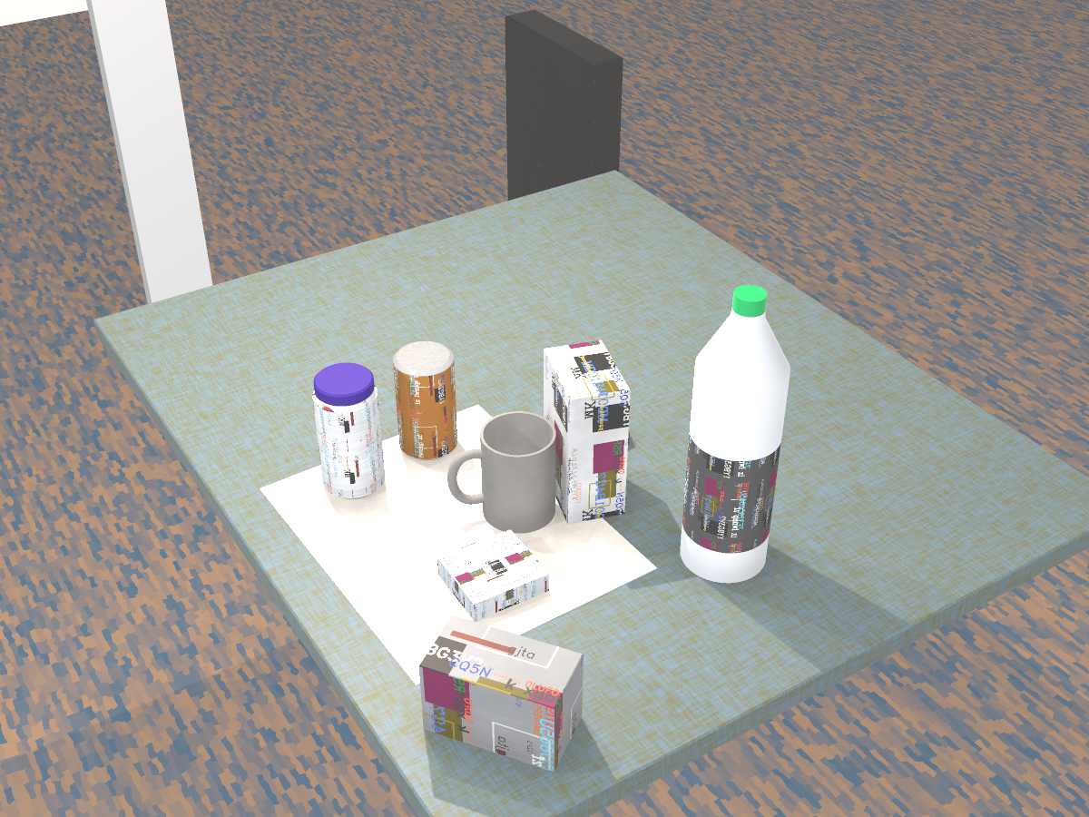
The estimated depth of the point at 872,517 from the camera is 4.7 ft.
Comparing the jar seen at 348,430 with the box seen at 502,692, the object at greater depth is the jar.
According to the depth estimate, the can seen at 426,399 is 4.7 ft from the camera.
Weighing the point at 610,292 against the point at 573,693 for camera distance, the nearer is the point at 573,693.
